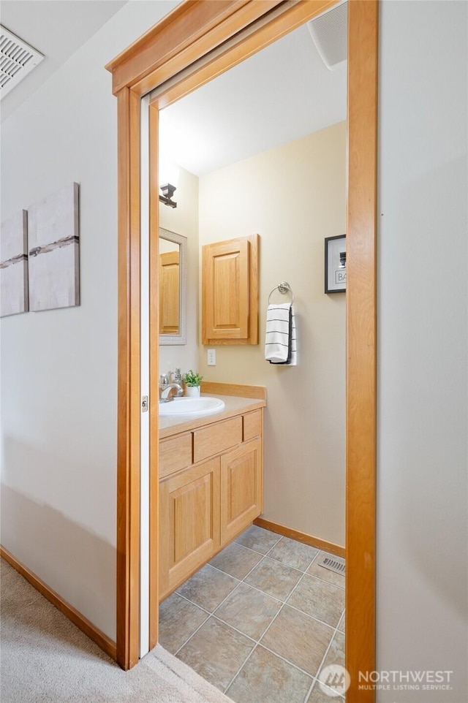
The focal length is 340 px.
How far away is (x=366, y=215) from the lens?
0.73m

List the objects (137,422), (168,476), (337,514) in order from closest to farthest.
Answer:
(137,422)
(168,476)
(337,514)

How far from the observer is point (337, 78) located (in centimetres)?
162

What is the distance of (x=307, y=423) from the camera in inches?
84.4

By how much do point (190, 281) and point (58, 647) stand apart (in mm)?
2142

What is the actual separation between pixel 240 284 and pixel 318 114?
108 cm

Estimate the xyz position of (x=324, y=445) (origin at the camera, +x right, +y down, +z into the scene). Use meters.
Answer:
(0.56, 0.58, 2.08)

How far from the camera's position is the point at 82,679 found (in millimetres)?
1236

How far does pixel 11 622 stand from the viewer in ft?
4.91

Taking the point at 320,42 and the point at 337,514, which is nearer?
the point at 320,42

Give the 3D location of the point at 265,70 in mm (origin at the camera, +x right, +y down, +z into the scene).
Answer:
(146, -1319, 1578)

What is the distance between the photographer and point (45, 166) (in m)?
1.61

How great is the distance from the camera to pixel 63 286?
1476 mm

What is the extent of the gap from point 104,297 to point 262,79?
4.33 ft

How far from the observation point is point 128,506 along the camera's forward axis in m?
1.26

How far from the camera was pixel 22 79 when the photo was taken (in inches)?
61.7

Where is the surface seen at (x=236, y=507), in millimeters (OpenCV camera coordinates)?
(15, 936, 2018)

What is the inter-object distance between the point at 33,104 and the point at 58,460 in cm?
175

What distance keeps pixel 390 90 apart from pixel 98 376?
50.6 inches

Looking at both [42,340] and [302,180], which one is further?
[302,180]

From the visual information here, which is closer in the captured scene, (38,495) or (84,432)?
(84,432)

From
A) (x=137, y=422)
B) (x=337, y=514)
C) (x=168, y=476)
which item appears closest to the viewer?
(x=137, y=422)

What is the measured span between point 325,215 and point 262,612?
2167 mm
